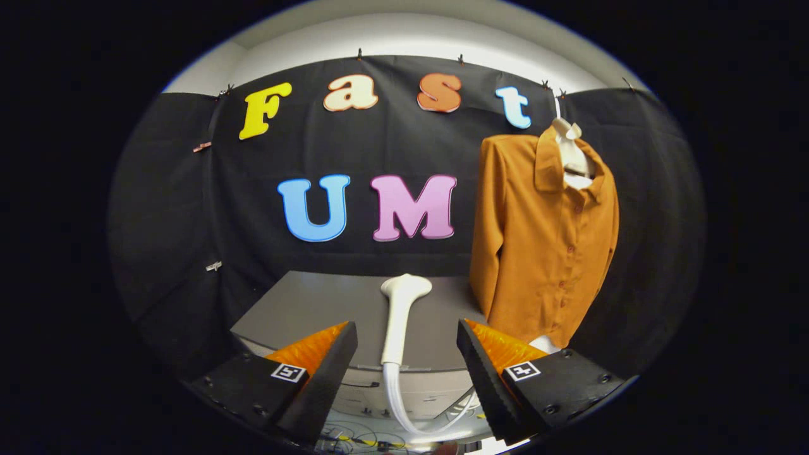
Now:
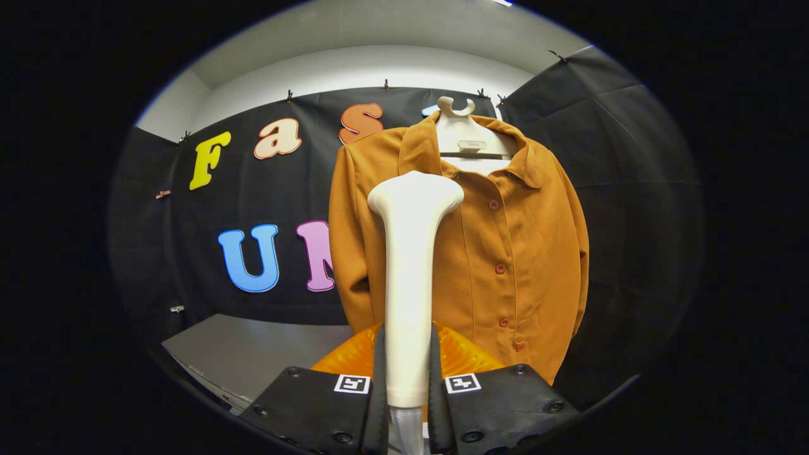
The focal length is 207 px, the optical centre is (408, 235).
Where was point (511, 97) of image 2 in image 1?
[573, 95]
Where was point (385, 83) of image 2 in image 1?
[460, 58]
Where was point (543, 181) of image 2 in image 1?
[604, 198]
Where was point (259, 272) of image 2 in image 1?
[324, 221]
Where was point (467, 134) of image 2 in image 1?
[570, 153]
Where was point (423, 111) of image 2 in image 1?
[497, 92]
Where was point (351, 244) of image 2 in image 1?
[495, 223]
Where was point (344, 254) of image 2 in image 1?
[492, 230]
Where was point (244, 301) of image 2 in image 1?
[301, 250]
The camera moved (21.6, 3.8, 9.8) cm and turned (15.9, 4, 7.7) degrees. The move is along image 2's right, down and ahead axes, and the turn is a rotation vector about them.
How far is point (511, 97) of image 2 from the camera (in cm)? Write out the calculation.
Match in image 1: (573, 95)
Lens distortion: too large to triangulate
Depth ≈ 83.5 cm
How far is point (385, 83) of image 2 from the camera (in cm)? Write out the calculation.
Match in image 1: (460, 58)
Lens distortion: too large to triangulate
Depth ≈ 82.0 cm
